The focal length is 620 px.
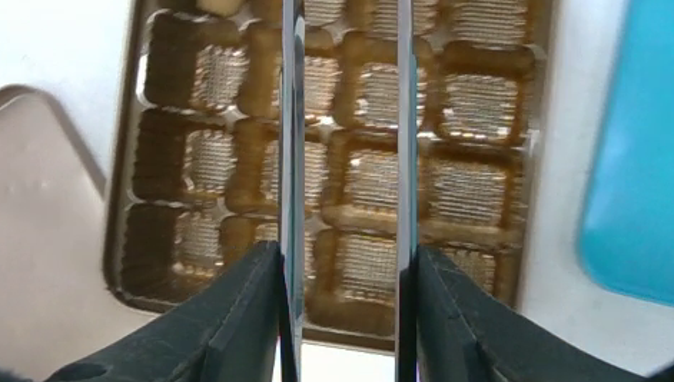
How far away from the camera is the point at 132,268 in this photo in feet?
0.94

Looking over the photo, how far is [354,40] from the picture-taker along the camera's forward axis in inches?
12.01

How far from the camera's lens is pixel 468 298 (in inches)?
4.14

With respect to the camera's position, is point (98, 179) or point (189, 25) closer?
point (189, 25)

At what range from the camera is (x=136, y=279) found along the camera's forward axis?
11.38 inches

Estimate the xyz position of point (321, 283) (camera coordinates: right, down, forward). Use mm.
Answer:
(-7, 45, 306)

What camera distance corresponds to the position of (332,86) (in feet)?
1.01

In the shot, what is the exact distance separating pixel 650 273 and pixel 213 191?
21.6 cm

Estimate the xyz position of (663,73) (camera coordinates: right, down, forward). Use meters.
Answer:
(0.156, -0.056, 0.289)

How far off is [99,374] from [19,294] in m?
0.31

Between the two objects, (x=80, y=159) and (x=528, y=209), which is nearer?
(x=528, y=209)

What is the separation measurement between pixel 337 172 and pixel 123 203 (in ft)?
0.33

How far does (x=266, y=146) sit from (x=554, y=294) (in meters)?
0.16

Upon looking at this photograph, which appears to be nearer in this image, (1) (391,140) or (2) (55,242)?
(1) (391,140)

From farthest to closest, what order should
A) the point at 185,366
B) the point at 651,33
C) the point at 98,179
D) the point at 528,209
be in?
the point at 98,179 > the point at 651,33 > the point at 528,209 > the point at 185,366

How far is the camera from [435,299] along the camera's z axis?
109 millimetres

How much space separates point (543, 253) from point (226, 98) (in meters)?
0.17

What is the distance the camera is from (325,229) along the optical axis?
0.31 m

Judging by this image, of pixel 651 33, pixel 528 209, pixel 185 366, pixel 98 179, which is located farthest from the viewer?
pixel 98 179

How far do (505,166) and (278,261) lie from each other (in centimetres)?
18.8

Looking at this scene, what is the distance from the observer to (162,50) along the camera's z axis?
288 millimetres

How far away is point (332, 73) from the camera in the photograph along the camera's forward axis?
30.8cm

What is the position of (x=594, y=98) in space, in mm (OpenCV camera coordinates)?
(125, -45, 295)
